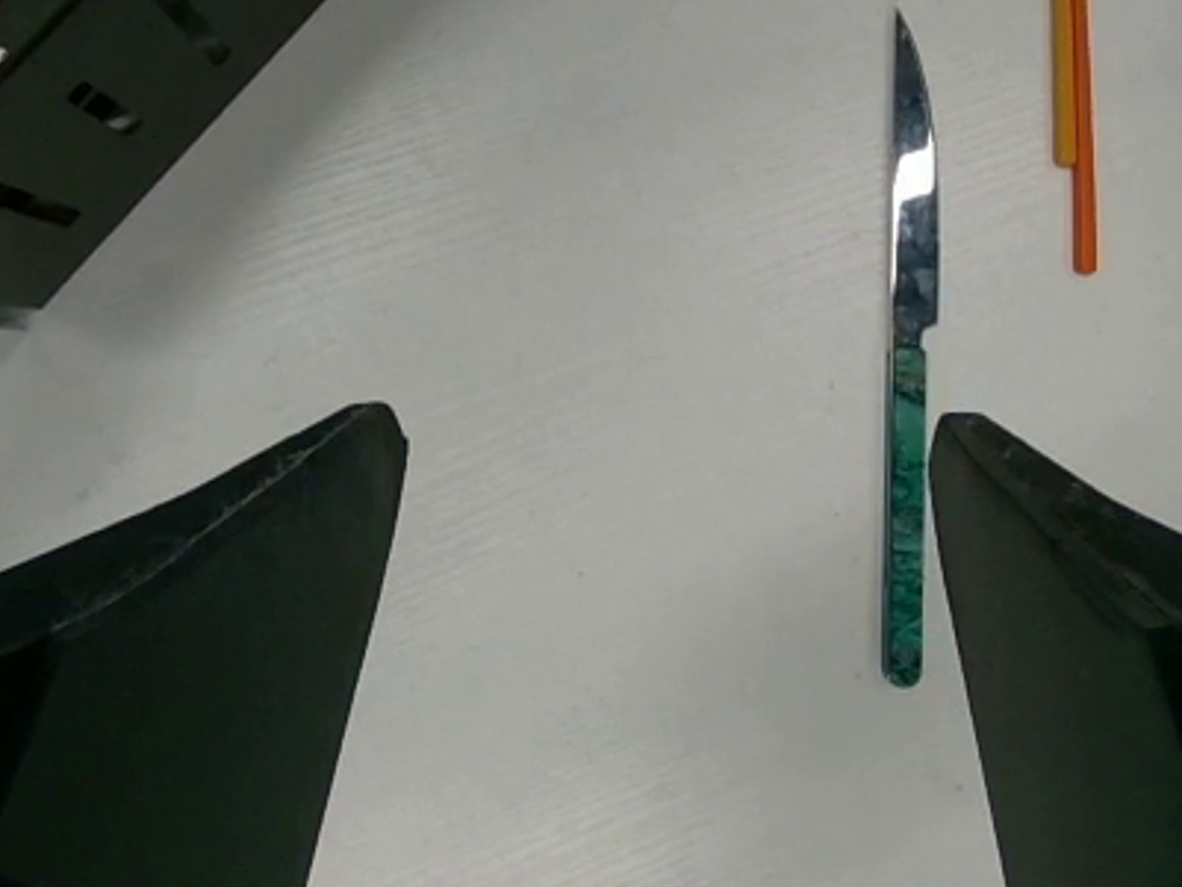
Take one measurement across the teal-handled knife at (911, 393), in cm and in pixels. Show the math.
Physical span ≈ 21.9 cm
Edge pixels: (906, 685), (917, 51)
Span in the image = √((917 − 906)² + (685 − 51)²) = 634 px
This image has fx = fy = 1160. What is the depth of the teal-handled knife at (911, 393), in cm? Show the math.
Depth = focal length × physical span / span in the image = 1160 × 21.9 / 634 = 40.1 cm
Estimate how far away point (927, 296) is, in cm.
40.0
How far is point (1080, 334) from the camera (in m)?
0.41
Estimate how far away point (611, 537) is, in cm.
37.9
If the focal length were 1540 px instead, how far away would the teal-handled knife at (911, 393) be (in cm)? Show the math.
Depth = focal length × physical span / span in the image = 1540 × 21.9 / 634 = 53.2 cm
